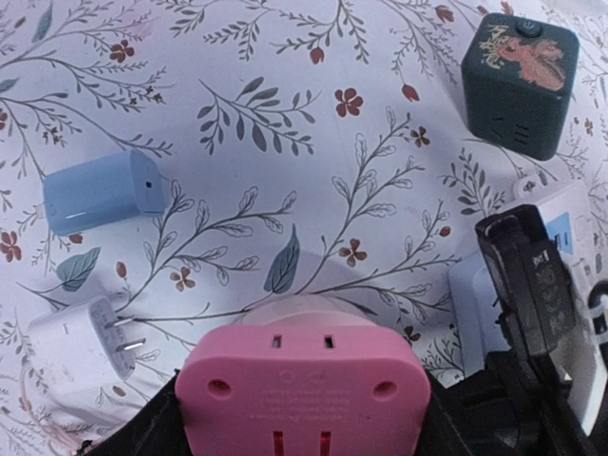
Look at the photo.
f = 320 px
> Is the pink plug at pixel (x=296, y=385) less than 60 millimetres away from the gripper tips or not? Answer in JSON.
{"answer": true}
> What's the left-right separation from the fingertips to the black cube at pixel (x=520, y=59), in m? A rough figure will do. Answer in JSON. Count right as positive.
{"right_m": 0.10}
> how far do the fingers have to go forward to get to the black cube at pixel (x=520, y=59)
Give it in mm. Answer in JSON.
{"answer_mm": 75}
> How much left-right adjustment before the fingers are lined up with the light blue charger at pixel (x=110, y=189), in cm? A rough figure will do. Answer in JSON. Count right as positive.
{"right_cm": -7}
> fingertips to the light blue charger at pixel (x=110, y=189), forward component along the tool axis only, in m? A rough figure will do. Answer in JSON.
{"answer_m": 0.04}
